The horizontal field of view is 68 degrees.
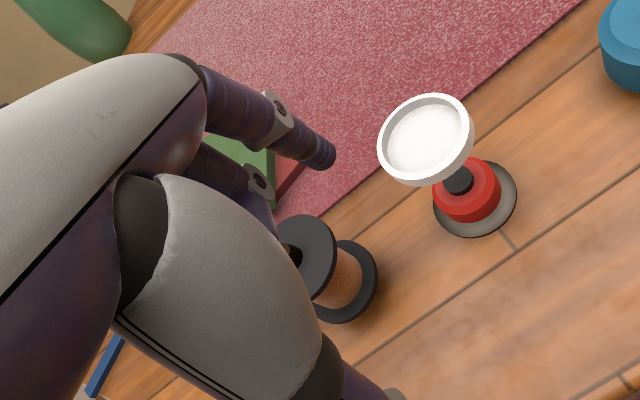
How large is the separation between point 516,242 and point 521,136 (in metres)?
0.128

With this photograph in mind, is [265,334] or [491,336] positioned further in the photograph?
[491,336]

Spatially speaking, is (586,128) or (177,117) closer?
(177,117)

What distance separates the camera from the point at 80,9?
46.23 inches

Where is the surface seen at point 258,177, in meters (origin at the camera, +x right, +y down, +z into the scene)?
(-0.024, -0.009, 0.183)

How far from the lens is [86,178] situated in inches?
2.85

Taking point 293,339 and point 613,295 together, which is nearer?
point 293,339

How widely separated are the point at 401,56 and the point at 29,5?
37.41 inches

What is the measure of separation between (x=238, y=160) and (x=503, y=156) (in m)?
0.392

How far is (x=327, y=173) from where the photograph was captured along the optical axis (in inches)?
27.04

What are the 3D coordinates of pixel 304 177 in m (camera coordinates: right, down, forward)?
(-0.023, -0.033, 0.710)

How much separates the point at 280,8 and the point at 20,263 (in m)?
0.940

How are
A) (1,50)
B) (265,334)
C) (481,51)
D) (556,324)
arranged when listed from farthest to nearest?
(1,50) > (481,51) > (556,324) > (265,334)

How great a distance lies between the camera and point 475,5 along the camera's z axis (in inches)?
25.67

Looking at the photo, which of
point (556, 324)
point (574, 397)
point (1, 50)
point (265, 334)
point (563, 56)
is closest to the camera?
point (265, 334)

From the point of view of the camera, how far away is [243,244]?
87 mm

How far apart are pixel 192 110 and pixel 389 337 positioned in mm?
483

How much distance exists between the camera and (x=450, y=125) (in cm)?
43.5

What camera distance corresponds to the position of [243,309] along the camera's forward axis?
8.5cm

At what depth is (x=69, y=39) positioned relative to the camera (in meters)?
1.202

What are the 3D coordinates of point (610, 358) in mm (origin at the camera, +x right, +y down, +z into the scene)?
(257, 140, 423)

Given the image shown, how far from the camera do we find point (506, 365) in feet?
1.535

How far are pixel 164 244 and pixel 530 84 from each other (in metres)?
0.580
